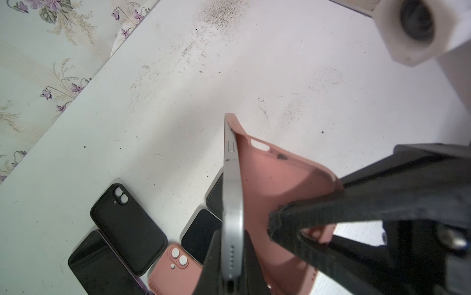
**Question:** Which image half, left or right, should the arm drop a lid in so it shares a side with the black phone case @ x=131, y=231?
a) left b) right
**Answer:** a

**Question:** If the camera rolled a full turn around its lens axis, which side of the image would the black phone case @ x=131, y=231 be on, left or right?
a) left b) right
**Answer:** a

